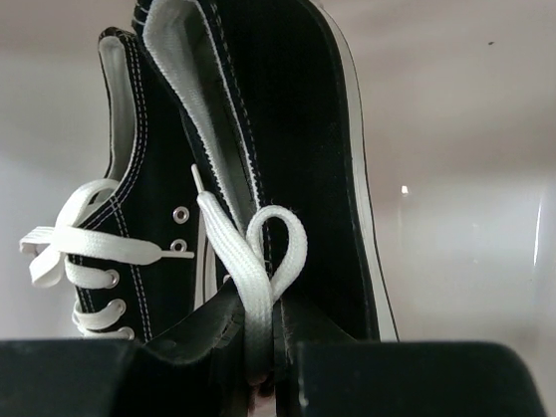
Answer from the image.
[request] The point at (367, 99) or the point at (114, 289): which one is farther away from the camera?
[reply] point at (367, 99)
[request] How far from the black shoe @ (297, 156) is the point at (367, 99) (m)?
[reply] 0.118
[request] The point at (466, 82) is further than the black shoe @ (297, 156) by how much (m)?
[reply] 0.082
[request] Work out which of the point at (337, 183) and the point at (68, 206) is closer to the camera.
[reply] point at (337, 183)
